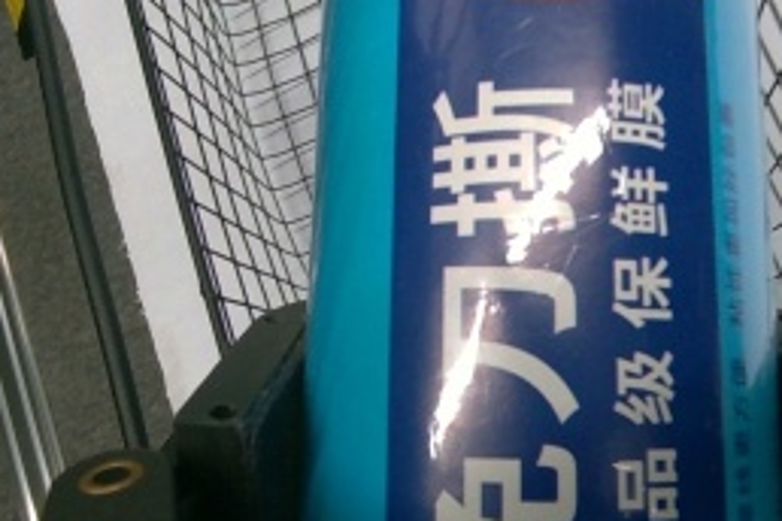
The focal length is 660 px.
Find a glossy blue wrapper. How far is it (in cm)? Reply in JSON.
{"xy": [541, 510], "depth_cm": 6.3}
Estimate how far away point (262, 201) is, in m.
0.23
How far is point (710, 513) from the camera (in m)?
0.07
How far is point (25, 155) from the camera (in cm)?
118.2
